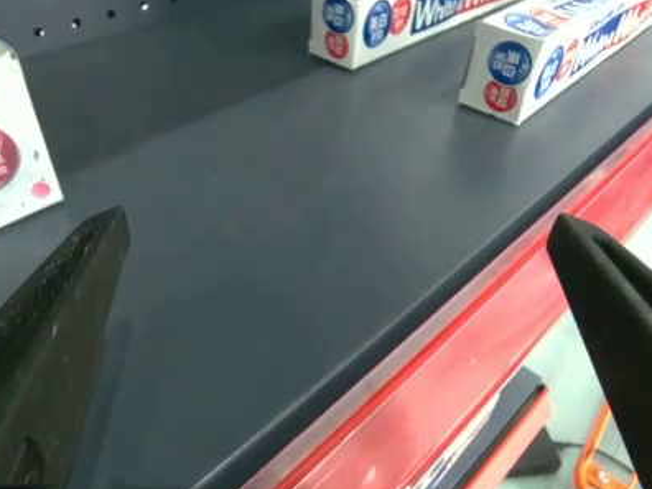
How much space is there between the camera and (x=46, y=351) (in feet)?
0.272

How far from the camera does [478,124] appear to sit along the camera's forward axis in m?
0.290

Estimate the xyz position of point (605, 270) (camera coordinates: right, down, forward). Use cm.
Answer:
(5.5, 0.5, 10.9)

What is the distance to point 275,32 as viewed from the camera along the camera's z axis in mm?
384

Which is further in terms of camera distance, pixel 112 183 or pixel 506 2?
pixel 506 2

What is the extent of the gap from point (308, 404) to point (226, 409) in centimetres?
2.5

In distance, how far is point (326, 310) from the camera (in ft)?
0.624

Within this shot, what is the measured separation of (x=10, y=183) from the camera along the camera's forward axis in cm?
21.0

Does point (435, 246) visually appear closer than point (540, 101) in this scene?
Yes

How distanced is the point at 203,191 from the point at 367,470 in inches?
5.33

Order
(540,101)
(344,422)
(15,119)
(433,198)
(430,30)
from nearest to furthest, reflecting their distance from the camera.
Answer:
(344,422) → (15,119) → (433,198) → (540,101) → (430,30)

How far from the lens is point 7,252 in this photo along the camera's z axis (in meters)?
0.205

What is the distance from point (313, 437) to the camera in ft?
0.521

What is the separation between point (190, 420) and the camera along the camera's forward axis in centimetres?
15.6

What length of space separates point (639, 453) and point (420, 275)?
0.114 m

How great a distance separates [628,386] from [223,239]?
0.154 m

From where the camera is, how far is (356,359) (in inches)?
6.94

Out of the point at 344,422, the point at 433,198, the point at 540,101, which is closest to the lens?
the point at 344,422

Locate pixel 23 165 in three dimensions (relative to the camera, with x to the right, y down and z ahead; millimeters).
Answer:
(-122, -32, 210)

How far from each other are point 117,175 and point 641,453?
225 millimetres

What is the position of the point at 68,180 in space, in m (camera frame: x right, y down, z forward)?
(-0.120, -0.030, 0.243)

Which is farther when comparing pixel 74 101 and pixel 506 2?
pixel 506 2

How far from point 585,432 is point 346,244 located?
990 millimetres
